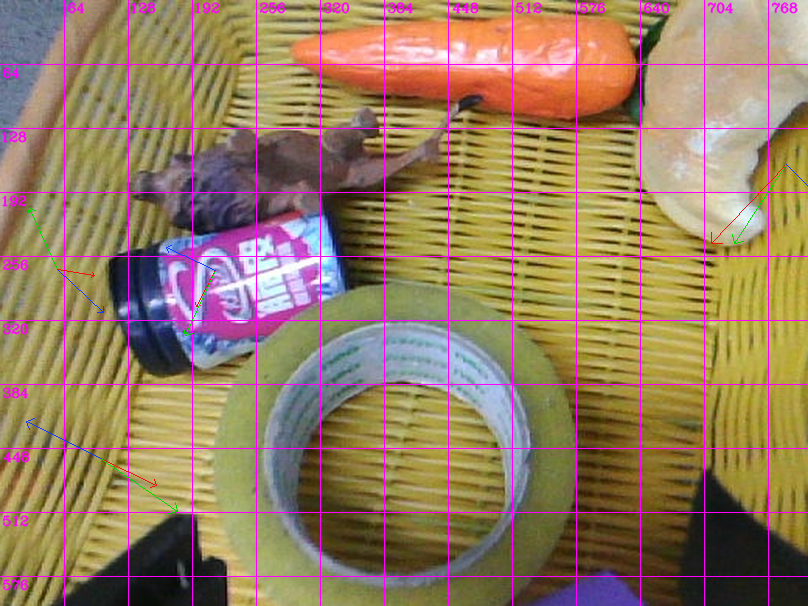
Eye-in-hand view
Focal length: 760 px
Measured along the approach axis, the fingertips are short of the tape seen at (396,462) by 154 millimeters.
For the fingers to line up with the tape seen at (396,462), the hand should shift 18 millimeters to the left.
